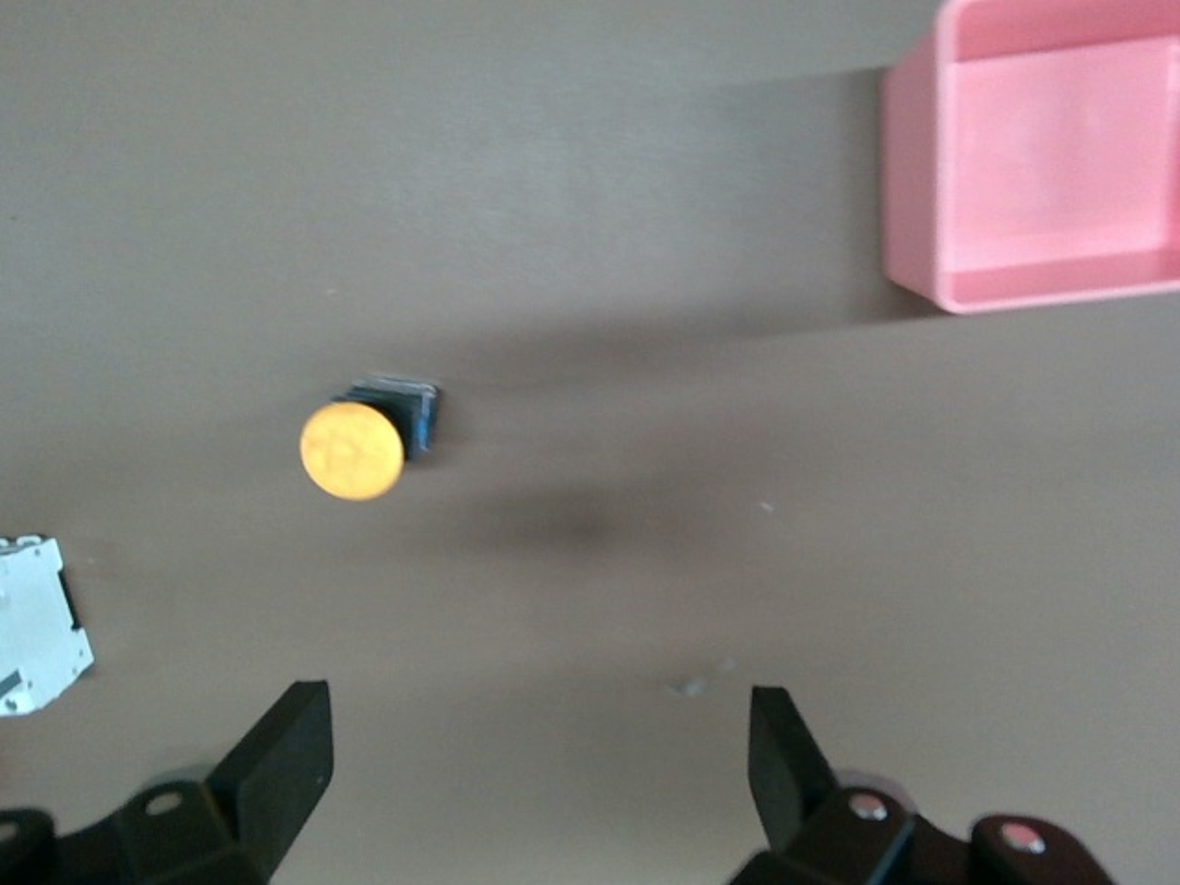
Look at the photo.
Given that the yellow button won't move, must the pink box located at (1029, 142) go left or right to reach it?

left

is the yellow button down or up from the pink box located at (1029, 142) in the frame

down

Considering only width, is the yellow button too wide to pass between fingers opened to 10 cm? (Y/N)

N

